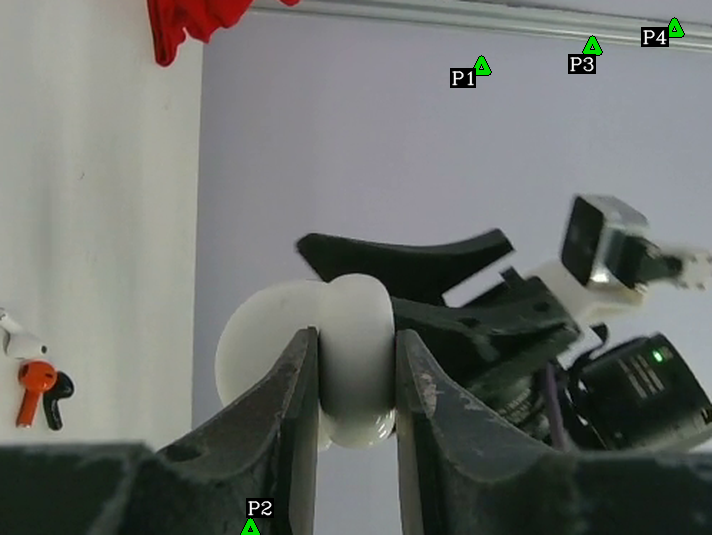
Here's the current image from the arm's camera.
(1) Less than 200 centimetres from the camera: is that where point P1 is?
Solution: Yes.
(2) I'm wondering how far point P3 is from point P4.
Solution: 12.6 centimetres.
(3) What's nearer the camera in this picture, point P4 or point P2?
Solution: Point P2.
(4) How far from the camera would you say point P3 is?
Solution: 83.7 centimetres.
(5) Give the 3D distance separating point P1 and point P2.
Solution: 85.1 centimetres.
